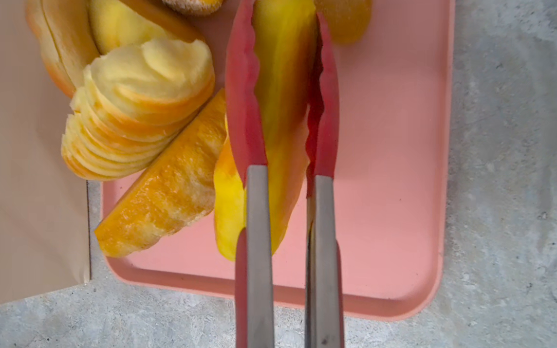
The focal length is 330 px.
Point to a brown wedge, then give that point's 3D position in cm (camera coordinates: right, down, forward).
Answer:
(165,193), at (-6.7, 1.2, 19.7)

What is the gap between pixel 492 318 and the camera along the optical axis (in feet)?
0.61

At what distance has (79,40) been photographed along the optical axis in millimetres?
209

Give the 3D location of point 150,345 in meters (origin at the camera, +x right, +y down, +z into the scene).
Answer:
(-0.110, 0.139, 0.275)

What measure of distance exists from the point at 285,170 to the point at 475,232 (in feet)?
0.44

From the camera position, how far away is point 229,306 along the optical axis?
0.25 metres

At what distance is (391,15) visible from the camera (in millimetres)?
216

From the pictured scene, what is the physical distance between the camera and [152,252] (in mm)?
275

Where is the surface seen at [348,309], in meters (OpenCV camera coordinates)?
(0.046, 0.084, 0.205)

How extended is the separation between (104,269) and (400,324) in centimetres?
25.5

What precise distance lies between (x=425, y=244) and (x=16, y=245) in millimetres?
287

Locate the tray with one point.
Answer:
(397, 198)

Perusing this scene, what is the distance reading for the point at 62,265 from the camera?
10.87 inches

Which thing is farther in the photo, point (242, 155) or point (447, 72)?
point (447, 72)

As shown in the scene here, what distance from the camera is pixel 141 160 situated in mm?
224

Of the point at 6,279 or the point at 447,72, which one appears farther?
the point at 6,279

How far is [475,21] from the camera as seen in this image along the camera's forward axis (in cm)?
20.2

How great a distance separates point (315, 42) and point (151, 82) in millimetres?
81

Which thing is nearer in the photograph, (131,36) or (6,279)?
(131,36)
